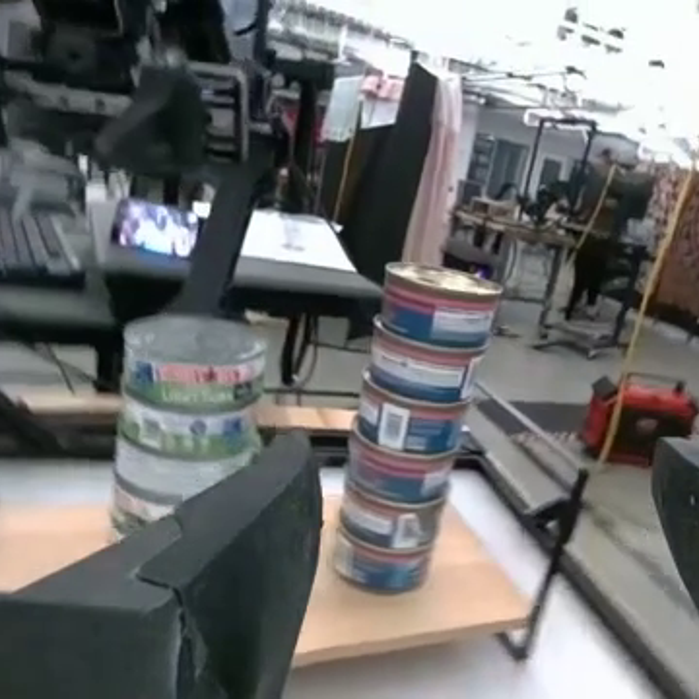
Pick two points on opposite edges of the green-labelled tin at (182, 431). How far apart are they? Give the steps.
True span ≈ 8.4 cm
Edges: (119, 427), (258, 436)
Span in the image = sqrt((258 - 119)^2 + (436 - 427)^2) = 139 px
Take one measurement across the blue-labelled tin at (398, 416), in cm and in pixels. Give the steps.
True span ≈ 7.6 cm
Edges: (360, 405), (459, 434)
Span in the image = sqrt((459 - 360)^2 + (434 - 405)^2) = 103 px
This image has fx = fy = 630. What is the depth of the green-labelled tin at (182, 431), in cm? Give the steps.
Distance = focal length * true span / span in the image = 630 * 8.4 / 139 = 38.1 cm
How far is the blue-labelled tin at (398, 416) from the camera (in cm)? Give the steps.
Distance = focal length * true span / span in the image = 630 * 7.6 / 103 = 46.5 cm
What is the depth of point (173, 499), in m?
0.39
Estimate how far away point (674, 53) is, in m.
5.00
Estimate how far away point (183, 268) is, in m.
0.96
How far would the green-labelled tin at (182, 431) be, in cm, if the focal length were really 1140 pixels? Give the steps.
Distance = focal length * true span / span in the image = 1140 * 8.4 / 139 = 68.9 cm
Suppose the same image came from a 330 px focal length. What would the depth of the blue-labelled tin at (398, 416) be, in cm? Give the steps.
Distance = focal length * true span / span in the image = 330 * 7.6 / 103 = 24.3 cm
